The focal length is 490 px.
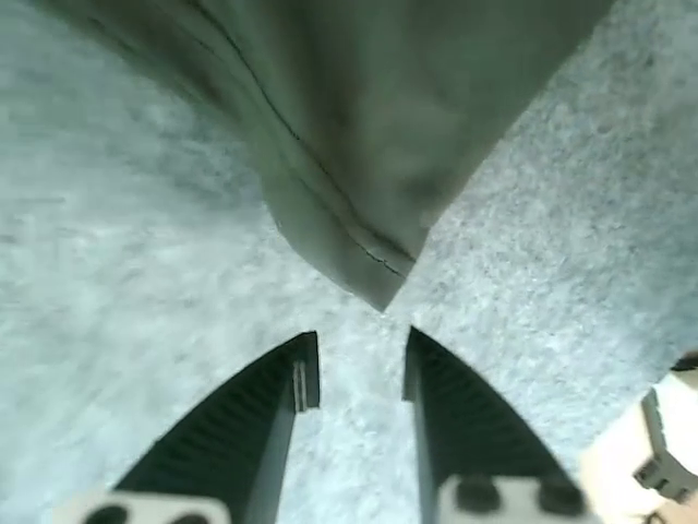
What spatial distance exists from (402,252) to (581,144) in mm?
65

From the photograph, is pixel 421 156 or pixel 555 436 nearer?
pixel 421 156

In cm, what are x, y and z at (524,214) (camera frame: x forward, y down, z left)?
(16.5, -1.5, -6.1)

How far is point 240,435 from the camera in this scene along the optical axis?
9.5cm

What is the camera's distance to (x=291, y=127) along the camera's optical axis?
0.136 meters

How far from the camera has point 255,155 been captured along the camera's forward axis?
0.137 m

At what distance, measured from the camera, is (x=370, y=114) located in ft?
0.456

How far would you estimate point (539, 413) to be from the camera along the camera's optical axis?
0.675 ft

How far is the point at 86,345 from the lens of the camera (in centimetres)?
15.2

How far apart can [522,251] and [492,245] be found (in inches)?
0.50

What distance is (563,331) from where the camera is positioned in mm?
190

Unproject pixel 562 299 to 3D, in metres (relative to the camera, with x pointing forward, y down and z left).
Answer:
(0.184, 0.015, -0.082)

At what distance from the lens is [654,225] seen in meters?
0.176

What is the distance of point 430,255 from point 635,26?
0.089 m

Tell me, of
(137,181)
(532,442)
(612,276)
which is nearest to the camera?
(532,442)

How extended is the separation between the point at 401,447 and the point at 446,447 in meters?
0.123

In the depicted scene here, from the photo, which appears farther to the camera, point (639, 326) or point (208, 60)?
point (639, 326)

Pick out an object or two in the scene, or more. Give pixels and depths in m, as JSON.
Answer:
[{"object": "dark olive shirt", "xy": [376, 164], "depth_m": 0.146}]
